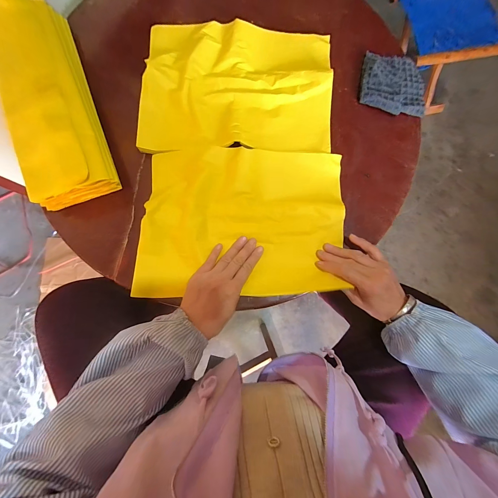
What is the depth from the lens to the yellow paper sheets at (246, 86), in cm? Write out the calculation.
Edges: (141, 86), (332, 86)
Real size parallel to the image plane ~ 35.1 cm
Apparent size = 332 - 141 = 191 px
Focal length ~ 240 px
Distance = focal length * real size / apparent size = 240 * 35.1 / 191 = 44.1 cm
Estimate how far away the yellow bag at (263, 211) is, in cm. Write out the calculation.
Edges: (141, 222), (343, 222)
Real size parallel to the image plane ~ 34.7 cm
Apparent size = 343 - 141 = 202 px
Distance = focal length * real size / apparent size = 240 * 34.7 / 202 = 41.2 cm
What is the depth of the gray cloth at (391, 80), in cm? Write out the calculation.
Edges: (359, 84), (424, 84)
Real size parallel to the image plane ~ 12.4 cm
Apparent size = 424 - 359 = 65 px
Distance = focal length * real size / apparent size = 240 * 12.4 / 65 = 45.8 cm
